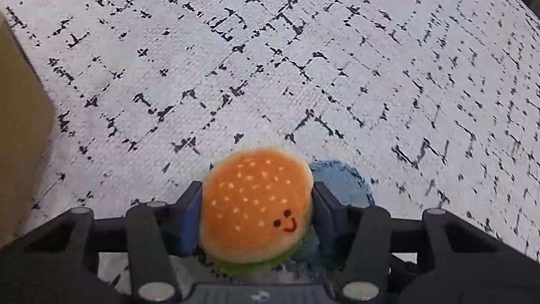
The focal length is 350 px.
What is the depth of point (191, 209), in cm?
11.3
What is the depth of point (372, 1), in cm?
28.0
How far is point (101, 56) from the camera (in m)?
0.197
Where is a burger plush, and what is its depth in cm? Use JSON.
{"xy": [257, 206], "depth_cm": 12.3}
